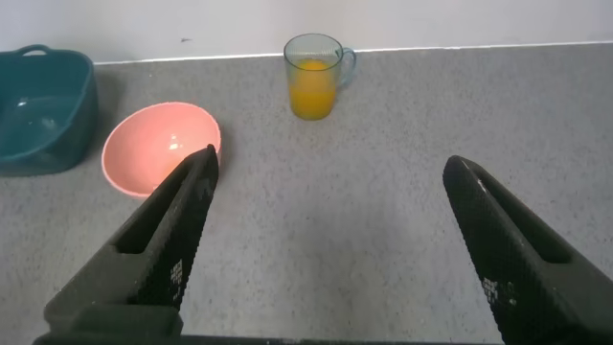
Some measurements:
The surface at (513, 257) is 30.8 cm above the work surface.
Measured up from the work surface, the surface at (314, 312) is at 0.0 cm.
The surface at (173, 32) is 5.5 cm above the work surface.
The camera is 38.7 cm above the work surface.
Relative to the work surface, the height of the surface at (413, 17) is 6.3 cm.
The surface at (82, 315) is 32.2 cm above the work surface.
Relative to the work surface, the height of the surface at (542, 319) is 31.0 cm.
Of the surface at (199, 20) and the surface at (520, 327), the surface at (199, 20) is lower.
